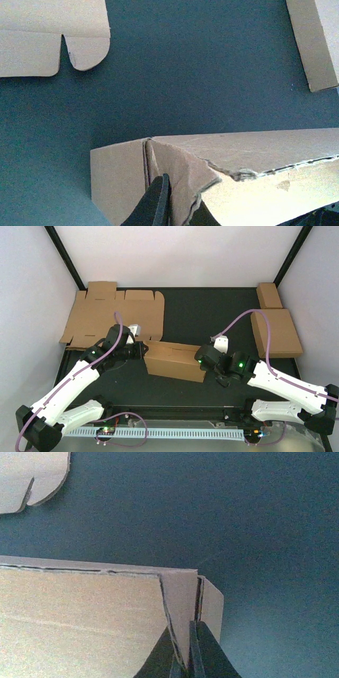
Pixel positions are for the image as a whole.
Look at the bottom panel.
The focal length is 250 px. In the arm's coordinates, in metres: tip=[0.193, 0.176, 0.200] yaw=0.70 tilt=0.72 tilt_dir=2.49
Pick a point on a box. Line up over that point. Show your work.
Box: at (68, 624)
Spot straight below the gripper: (218, 618)
Error right in the image ≈ -0.104 m
Error up in the image ≈ -0.001 m
Image right, in the arm's axes = (cos(yaw), sin(yaw)) = (cos(0.70), sin(0.70)) = (0.765, 0.644)
Image up, in the arm's axes = (-sin(yaw), cos(yaw)) = (-0.644, 0.765)
Move = error right · image right + error up · image up = -0.104 · (0.765, 0.644) + (-0.001) · (-0.644, 0.765) = (-0.079, -0.068) m
Target = tip + move = (0.193, 0.176) + (-0.079, -0.068) = (0.114, 0.108) m
Length of the move = √((-0.079)² + (-0.068)²) = 0.104 m
Already lined up (within 0.02 m)? 0.104 ≥ 0.02, so no
